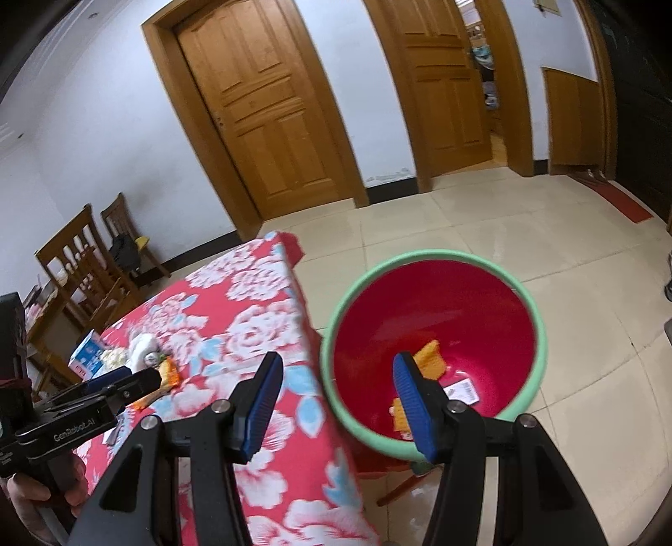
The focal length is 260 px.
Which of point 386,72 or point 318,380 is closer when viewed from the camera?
point 318,380

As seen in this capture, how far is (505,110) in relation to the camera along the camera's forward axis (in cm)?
127.8

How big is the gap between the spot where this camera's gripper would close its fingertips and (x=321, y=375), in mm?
142

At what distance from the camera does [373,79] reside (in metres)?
1.097

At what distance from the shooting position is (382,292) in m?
0.343

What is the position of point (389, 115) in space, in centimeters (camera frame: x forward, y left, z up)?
(125.3, -31.2, 105.0)

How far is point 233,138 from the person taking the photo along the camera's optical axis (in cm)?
156.4

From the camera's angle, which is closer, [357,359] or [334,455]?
[334,455]

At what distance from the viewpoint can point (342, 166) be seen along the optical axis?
1.523 meters

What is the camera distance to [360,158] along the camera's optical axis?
1.454 metres

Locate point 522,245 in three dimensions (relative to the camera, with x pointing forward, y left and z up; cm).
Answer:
(97.2, -87.6, 21.8)

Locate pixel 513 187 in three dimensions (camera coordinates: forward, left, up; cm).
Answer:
(134.7, -120.8, 71.5)

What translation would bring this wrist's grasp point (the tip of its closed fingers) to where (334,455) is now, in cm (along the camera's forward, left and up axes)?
(3.5, 0.3, -8.5)

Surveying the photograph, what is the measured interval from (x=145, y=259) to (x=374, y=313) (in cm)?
243.4

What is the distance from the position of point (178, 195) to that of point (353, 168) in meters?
1.298

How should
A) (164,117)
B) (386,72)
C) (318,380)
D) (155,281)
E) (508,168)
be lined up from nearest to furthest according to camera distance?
(318,380) < (386,72) < (164,117) < (508,168) < (155,281)

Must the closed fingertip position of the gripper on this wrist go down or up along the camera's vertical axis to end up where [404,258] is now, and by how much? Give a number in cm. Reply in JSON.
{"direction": "up", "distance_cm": 7.9}

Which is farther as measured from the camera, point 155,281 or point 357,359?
point 155,281

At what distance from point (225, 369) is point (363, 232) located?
1295mm

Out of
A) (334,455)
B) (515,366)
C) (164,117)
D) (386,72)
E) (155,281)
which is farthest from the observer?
(155,281)

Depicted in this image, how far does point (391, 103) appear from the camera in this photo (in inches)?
47.25

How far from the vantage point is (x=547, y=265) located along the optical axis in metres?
0.841

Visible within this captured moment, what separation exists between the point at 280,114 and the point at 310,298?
4.281 ft

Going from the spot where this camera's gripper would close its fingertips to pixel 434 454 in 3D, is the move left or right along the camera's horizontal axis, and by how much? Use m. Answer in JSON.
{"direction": "right", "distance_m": 0.028}

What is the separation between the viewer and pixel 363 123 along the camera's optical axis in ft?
4.251

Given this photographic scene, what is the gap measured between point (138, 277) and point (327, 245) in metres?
2.030

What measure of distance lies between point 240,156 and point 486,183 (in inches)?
71.14
